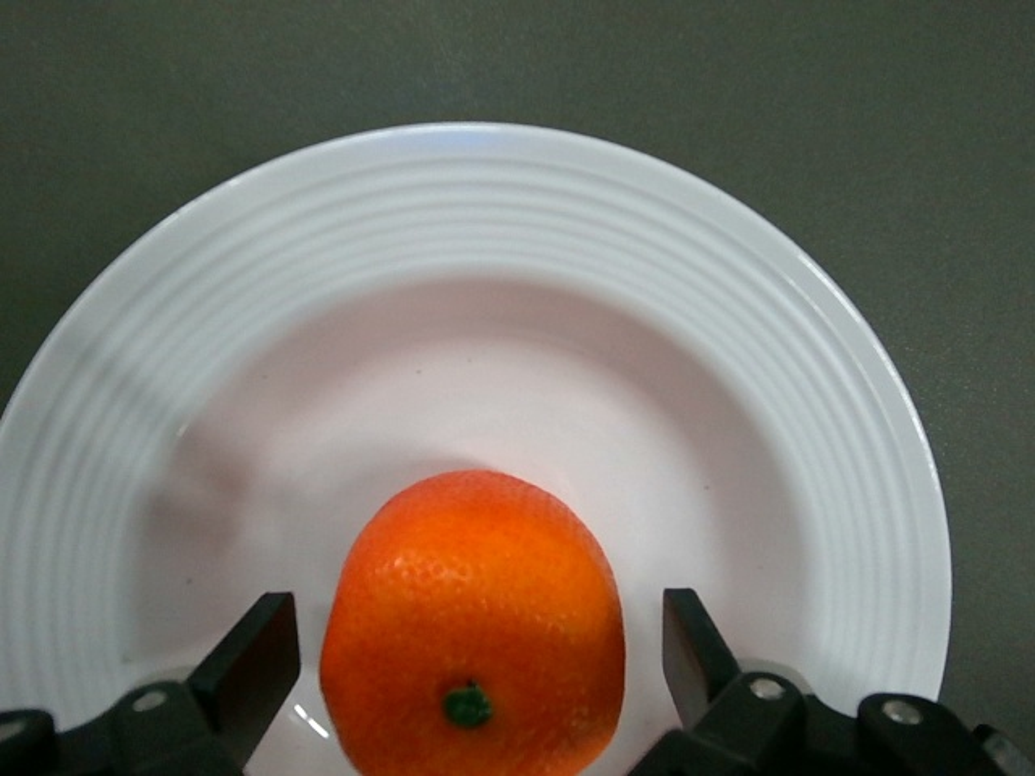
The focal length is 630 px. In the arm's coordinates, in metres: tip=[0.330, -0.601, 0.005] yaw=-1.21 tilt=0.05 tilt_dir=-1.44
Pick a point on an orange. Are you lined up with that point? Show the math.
Orange: at (473, 626)
Going straight down, the gripper lands at: (483, 631)
Gap right in the image ~ -0.001 m
Gap up in the image ~ 0.021 m
Image right, in the arm's axes = (cos(yaw), sin(yaw)) = (cos(-1.21), sin(-1.21)) = (0.353, -0.936)
Image up, in the arm's axes = (-sin(yaw), cos(yaw)) = (0.936, 0.353)
Move = gap right * image right + gap up * image up = -0.001 * (0.353, -0.936) + 0.021 * (0.936, 0.353) = (0.019, 0.008) m
Target = tip + move = (0.330, -0.601) + (0.019, 0.008) = (0.349, -0.593) m
Distance to move = sqrt(0.019**2 + 0.008**2) = 0.021 m
Lined up (within 0.02 m)? 0.021 >= 0.02, so no
